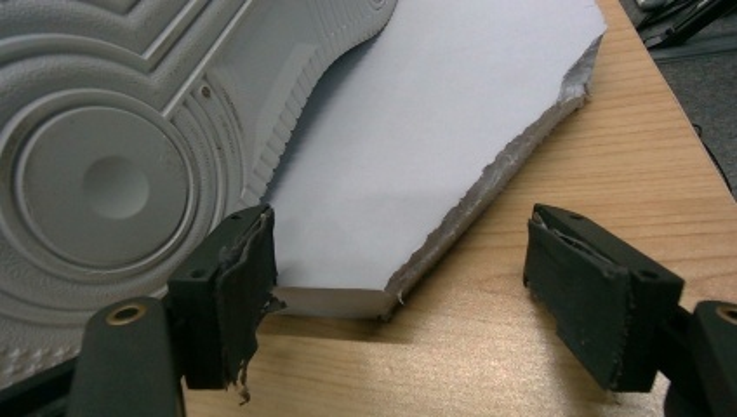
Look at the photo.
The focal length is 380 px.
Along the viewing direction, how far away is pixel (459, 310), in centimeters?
Approx. 10.8 cm.

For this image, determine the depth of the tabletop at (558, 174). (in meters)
Approx. 0.127 m.

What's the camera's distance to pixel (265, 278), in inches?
Approx. 3.4 in.

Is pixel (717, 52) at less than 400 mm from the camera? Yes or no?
No.

